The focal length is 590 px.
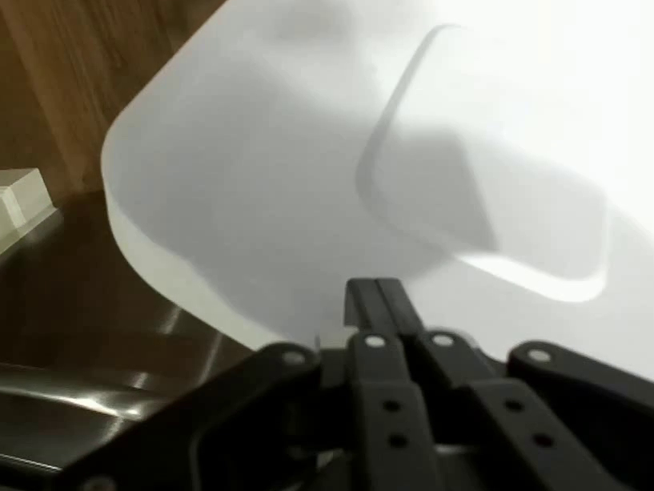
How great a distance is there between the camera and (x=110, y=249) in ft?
3.41

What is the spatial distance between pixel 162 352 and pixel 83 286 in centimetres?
26.6

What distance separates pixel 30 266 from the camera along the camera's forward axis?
1045 millimetres

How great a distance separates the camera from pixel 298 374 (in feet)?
0.38

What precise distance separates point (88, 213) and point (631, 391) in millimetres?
1223

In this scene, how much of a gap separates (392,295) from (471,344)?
0.101ft

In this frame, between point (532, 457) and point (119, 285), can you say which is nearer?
point (532, 457)

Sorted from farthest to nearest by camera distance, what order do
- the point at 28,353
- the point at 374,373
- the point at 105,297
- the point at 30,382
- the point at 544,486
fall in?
the point at 105,297 → the point at 28,353 → the point at 30,382 → the point at 374,373 → the point at 544,486

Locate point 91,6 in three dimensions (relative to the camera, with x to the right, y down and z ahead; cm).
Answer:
(-42.9, -43.6, 104.7)

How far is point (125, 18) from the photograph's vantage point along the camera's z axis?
104.4 centimetres

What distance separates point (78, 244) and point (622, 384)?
1.11 m

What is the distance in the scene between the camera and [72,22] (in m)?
1.07

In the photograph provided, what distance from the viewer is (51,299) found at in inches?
36.07

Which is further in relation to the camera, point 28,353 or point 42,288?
point 42,288

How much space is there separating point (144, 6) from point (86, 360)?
0.63m

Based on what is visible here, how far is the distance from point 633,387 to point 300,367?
0.06m

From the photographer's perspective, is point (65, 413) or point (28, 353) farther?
point (28, 353)

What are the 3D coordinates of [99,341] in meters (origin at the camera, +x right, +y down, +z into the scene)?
(-0.321, 0.136, 0.799)

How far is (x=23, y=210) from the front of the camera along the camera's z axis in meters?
1.26

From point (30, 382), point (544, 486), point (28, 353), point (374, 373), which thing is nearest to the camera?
point (544, 486)

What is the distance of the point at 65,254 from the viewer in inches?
41.63

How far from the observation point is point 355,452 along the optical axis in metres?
0.09

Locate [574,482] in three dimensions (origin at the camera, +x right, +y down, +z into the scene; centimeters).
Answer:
(3.2, 3.1, 7.9)
